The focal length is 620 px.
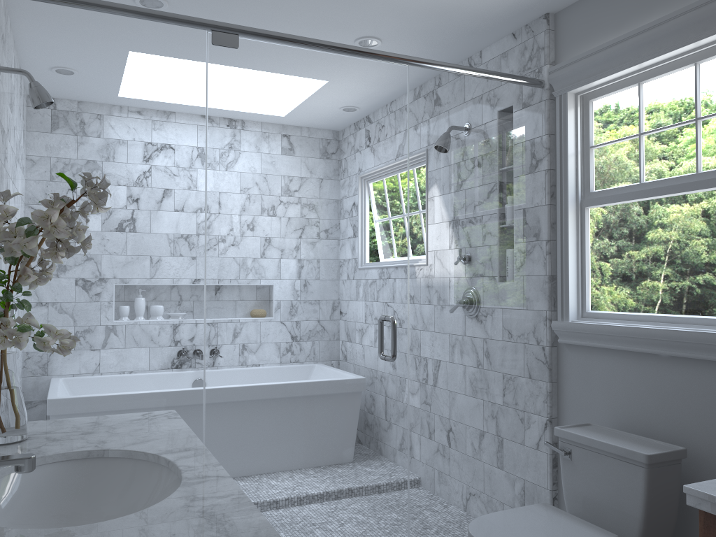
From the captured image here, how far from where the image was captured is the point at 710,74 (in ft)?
45.0

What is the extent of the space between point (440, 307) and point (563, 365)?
3.00m

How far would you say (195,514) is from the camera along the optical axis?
111cm

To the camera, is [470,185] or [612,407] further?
[470,185]

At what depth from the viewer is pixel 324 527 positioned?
4428mm

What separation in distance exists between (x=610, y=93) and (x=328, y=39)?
4.61 feet

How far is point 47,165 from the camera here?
647cm

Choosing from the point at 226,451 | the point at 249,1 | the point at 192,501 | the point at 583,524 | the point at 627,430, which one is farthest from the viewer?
the point at 226,451

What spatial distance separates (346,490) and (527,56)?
350 cm

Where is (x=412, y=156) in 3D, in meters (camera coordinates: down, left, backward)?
(-1.22, -0.60, -6.77)

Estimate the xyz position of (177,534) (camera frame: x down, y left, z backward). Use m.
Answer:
(0.44, 0.30, -1.02)

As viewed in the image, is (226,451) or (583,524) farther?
(226,451)

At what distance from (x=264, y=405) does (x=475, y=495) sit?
1.90 metres

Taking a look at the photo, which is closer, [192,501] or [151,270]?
[192,501]

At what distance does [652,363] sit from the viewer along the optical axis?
2364 millimetres

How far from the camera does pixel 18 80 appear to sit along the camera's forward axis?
6.21 metres

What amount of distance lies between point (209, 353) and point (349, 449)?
1.65 meters

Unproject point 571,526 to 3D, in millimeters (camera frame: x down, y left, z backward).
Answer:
(887, -735, -2135)

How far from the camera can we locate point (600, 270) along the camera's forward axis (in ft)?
46.5

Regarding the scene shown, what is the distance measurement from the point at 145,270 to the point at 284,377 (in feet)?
5.75

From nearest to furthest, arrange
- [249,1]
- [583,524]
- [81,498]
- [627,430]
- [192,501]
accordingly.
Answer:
[192,501], [81,498], [583,524], [627,430], [249,1]

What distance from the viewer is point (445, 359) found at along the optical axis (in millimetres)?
5543

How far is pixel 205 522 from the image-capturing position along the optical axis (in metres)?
1.07
